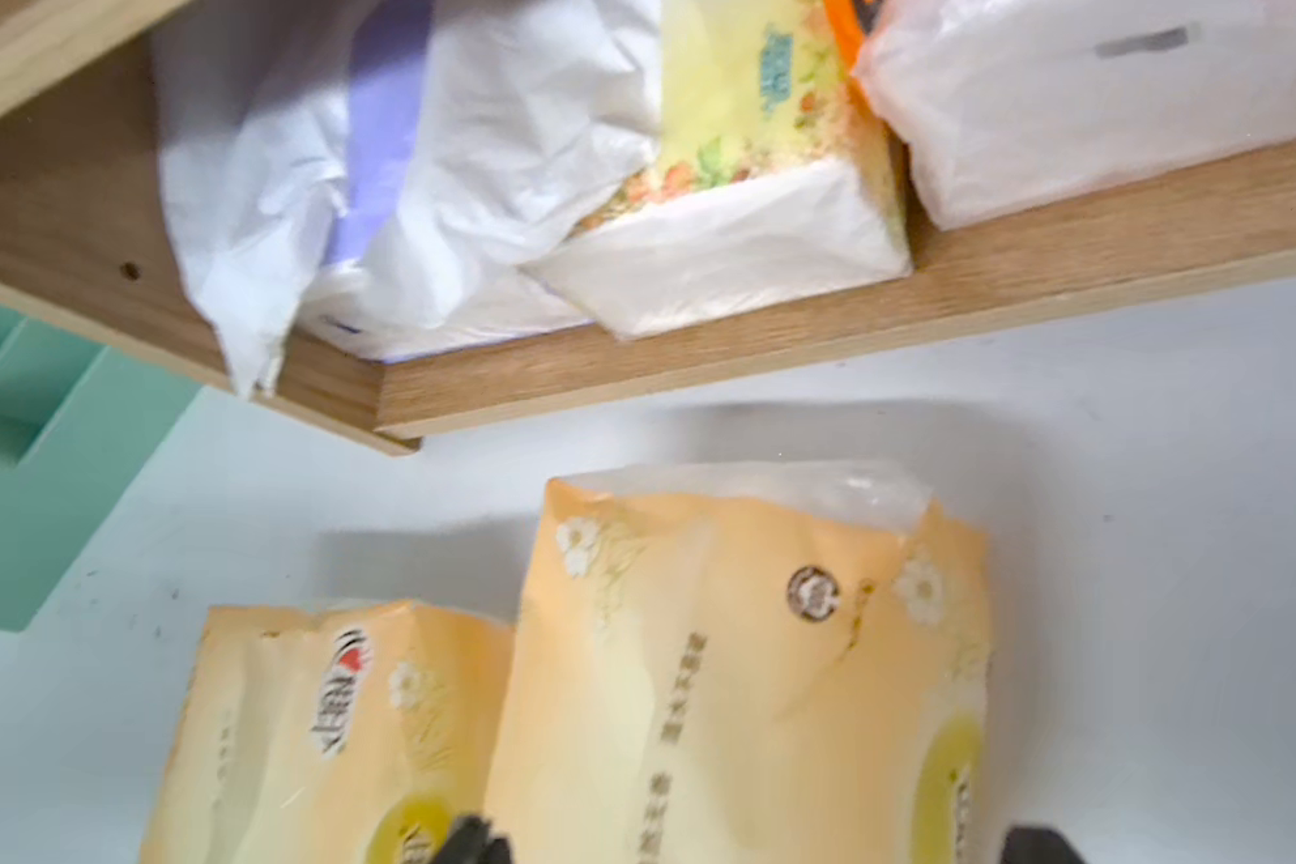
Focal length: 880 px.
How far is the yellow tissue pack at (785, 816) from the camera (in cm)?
17.5
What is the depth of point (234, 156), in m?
0.238
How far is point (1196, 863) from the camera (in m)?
0.167
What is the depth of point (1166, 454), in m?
0.194
